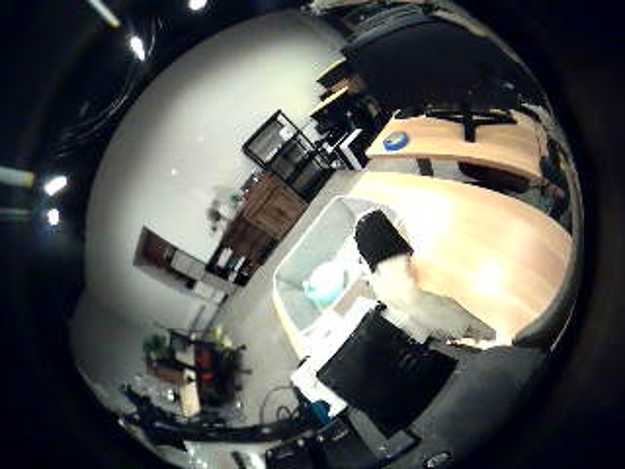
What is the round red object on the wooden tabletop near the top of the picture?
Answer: The round object there is blue, not red, and it looks like a ring or a roll of tape.
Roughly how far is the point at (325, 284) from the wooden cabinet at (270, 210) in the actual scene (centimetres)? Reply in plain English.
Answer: roughly 199 centimetres
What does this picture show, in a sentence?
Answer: It shows a fisheye view of a room with light wood tables, a pale bin holding a white and teal item, and wooden cabinets along a pale wall.
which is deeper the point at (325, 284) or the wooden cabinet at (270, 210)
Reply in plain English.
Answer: The more distant is the wooden cabinet.
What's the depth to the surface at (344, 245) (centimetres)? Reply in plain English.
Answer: That's 51 centimetres.
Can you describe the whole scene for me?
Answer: This is a tilted fisheye view of an indoor room with light wood tabletops, one of which has a pale bin with a white and teal item inside. A dark gripper-like device reaches in over the table, and a round blue object sits on another tabletop. In the background there are brown wooden cabinets, a black-framed shelf and some plants against a pale wall.
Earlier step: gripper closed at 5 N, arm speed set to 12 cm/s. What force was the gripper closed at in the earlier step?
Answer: 5 N
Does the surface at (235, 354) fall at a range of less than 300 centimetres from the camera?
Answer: Yes.
